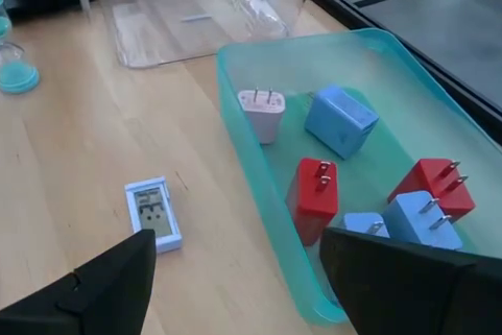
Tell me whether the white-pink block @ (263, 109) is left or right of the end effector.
right
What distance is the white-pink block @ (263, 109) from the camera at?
306 mm
